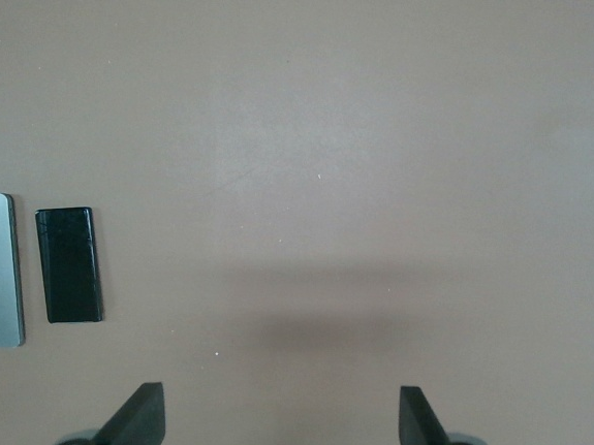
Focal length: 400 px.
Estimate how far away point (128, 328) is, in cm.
55.5
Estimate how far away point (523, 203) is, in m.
0.540
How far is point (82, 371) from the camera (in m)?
0.562
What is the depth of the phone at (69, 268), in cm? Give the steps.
True size ≈ 15.3 cm
Edges: (63, 209), (75, 321)
Size in pixels = √((75 - 63)² + (321 - 209)²) = 113 px
Depth = focal length · true size / size in pixels = 400 · 15.3 / 113 = 54.2 cm
